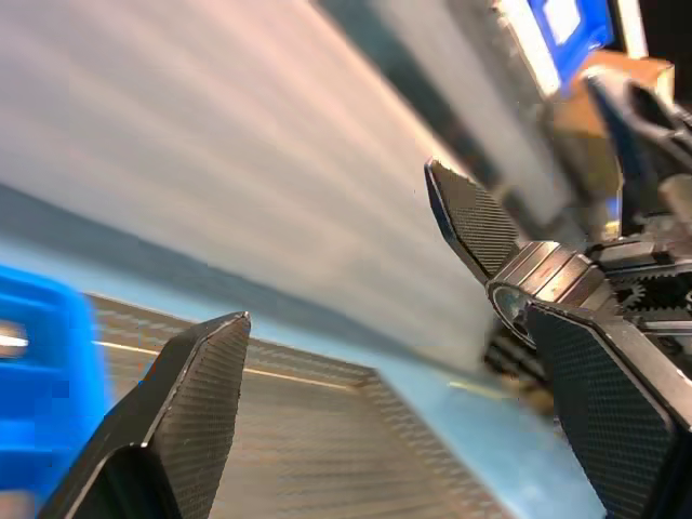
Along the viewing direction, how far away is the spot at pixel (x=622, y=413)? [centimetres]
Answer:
6.8 cm
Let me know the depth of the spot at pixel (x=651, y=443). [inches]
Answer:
2.5 in
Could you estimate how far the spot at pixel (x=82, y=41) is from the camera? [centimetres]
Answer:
46.4 cm
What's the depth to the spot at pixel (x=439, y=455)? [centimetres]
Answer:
52.4 cm
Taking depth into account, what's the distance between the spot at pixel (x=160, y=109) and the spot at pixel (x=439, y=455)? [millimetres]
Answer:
552 mm
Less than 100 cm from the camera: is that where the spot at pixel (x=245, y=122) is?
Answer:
yes
